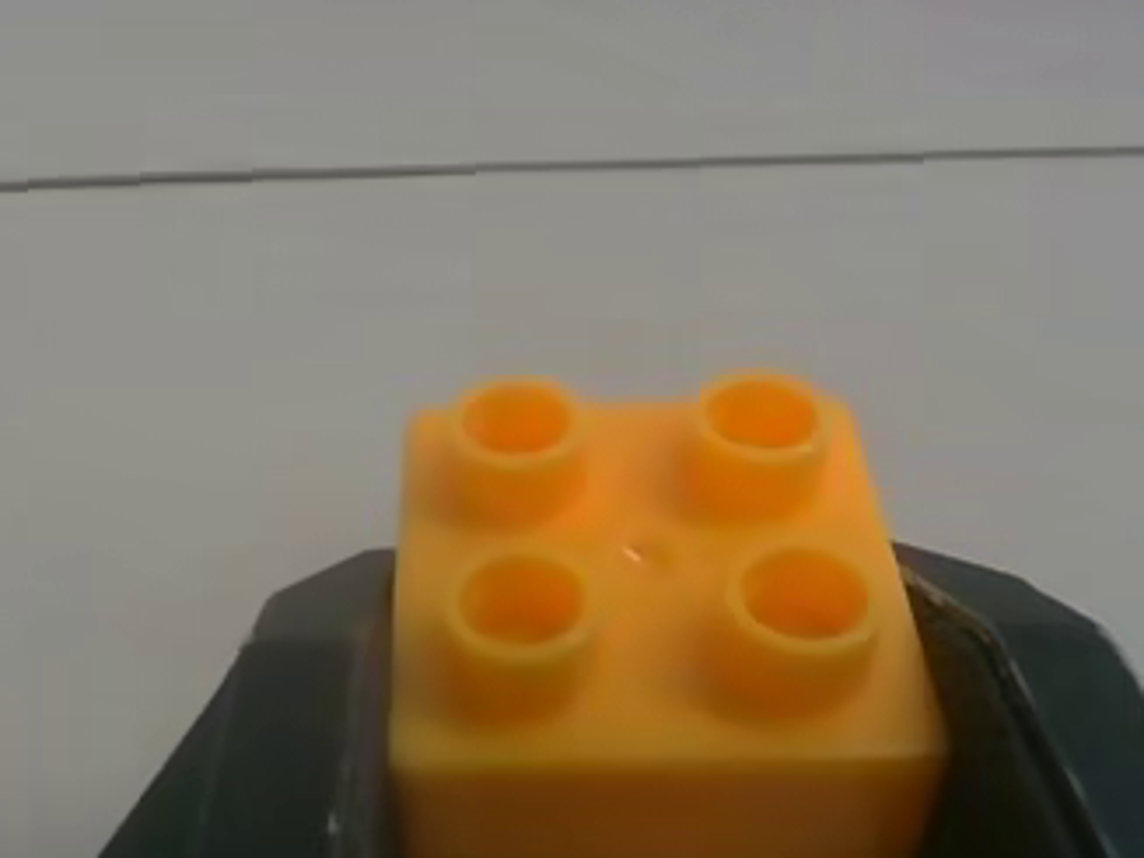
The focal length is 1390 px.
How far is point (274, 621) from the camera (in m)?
0.082
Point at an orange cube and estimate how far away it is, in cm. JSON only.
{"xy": [659, 698], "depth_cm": 7.7}
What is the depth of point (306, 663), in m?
0.075
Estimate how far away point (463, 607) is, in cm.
7.8
